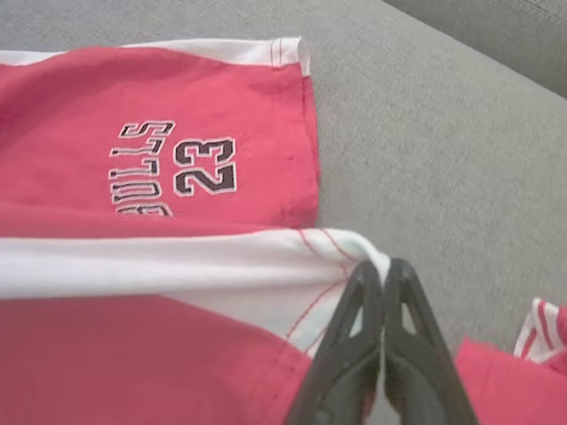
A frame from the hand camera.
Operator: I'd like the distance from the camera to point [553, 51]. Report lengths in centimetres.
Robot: Roughly 43.6 centimetres.
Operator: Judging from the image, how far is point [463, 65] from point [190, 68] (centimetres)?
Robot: About 19.6 centimetres, straight-line.
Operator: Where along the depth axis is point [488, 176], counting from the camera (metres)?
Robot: About 0.295 metres from the camera.
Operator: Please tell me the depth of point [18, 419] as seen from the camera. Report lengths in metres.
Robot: Its depth is about 0.213 metres.
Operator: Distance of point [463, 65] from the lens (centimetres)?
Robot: Close to 34.6 centimetres.
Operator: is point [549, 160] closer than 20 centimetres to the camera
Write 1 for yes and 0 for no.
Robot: 0
